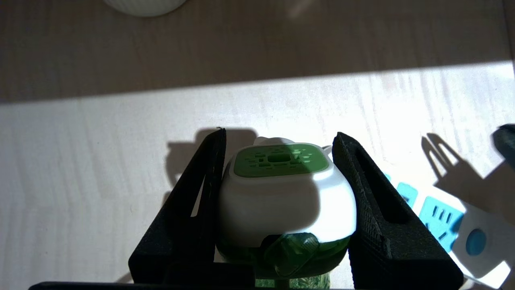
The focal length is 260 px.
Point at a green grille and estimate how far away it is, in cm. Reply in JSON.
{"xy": [283, 159], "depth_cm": 9.2}
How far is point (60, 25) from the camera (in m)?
0.204
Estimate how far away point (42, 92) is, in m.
0.200
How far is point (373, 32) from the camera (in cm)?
23.6
